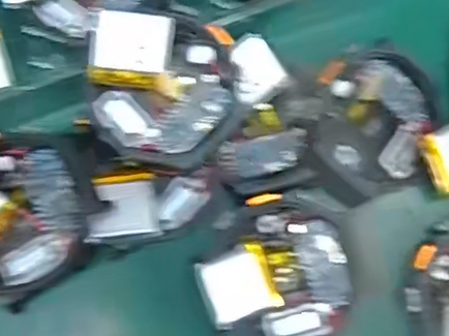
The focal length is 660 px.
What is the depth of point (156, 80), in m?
0.200
